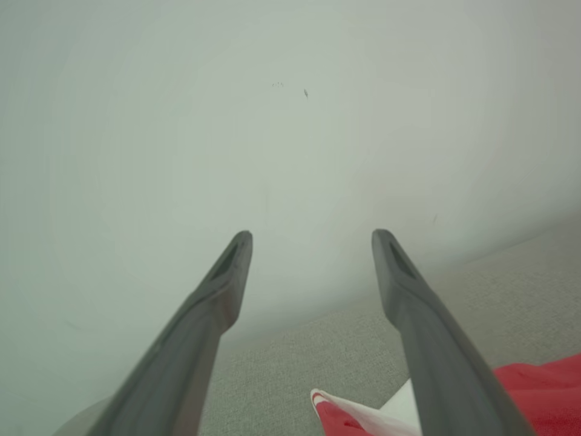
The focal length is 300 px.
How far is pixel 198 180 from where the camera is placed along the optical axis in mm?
400

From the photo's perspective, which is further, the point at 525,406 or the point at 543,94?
the point at 543,94

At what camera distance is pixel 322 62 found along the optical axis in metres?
0.377

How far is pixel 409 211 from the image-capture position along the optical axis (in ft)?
1.554

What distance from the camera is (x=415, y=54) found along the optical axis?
390 millimetres

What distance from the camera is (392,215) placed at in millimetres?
470

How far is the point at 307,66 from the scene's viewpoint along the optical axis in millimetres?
376

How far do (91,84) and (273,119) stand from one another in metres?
0.212

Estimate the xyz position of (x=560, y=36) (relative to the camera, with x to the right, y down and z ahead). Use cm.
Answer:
(41.9, -28.5, 41.4)

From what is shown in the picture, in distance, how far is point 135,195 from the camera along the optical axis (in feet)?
1.289

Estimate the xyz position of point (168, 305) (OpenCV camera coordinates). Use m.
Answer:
(-0.187, 0.135, 0.454)

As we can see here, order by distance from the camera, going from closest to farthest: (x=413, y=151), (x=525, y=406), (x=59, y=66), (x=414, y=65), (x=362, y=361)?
(x=525, y=406) → (x=362, y=361) → (x=59, y=66) → (x=414, y=65) → (x=413, y=151)

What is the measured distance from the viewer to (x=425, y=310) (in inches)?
2.79

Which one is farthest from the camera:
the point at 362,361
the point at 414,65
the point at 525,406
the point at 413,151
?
the point at 413,151

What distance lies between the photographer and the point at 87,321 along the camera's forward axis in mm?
440

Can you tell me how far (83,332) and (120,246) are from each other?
160 millimetres

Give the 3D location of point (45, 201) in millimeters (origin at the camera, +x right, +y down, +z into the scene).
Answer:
(-309, -20, 376)

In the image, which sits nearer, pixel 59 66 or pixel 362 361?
pixel 362 361

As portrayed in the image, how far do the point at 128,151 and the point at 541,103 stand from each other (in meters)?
0.628

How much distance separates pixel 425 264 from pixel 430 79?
0.310 meters

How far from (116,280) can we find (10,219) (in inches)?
5.77

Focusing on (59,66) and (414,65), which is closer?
(59,66)

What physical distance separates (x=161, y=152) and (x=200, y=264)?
0.548 ft
